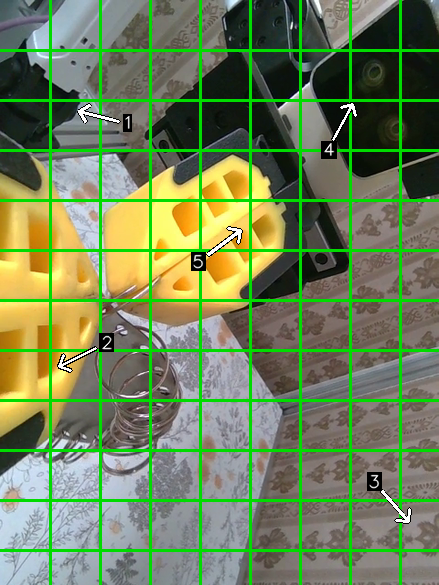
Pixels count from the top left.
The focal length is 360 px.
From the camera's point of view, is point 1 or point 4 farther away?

Point 1

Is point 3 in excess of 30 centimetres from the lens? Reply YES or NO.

YES

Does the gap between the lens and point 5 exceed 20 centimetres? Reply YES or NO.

NO

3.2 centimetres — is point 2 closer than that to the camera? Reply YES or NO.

NO

